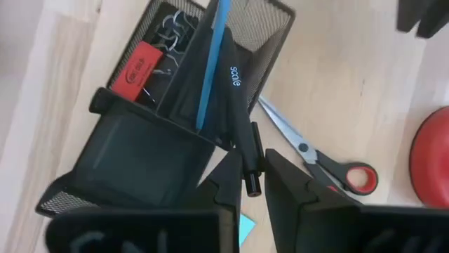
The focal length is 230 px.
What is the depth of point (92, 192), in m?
0.212
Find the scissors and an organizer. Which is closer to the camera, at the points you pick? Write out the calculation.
Scissors: pixel (317, 161), depth ≈ 26.0 cm
Organizer: pixel (131, 172), depth ≈ 22.0 cm
Comparison: 22.0 < 26.0
Answer: organizer
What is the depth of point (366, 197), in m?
0.280
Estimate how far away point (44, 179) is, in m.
0.207
